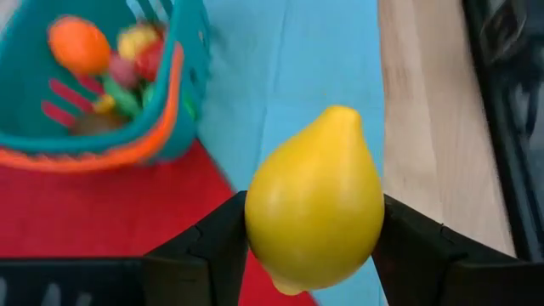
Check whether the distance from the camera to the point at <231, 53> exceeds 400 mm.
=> No.
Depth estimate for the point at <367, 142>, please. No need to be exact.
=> 26 cm.
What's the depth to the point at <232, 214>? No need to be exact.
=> 8 cm.
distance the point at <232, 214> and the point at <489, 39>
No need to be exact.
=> 31 cm.
